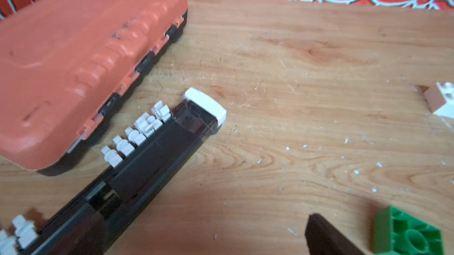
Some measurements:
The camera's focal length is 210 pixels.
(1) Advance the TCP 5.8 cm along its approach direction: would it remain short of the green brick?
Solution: No.
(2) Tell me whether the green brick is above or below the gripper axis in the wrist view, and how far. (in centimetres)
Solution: down 6
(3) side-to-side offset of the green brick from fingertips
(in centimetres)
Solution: right 14
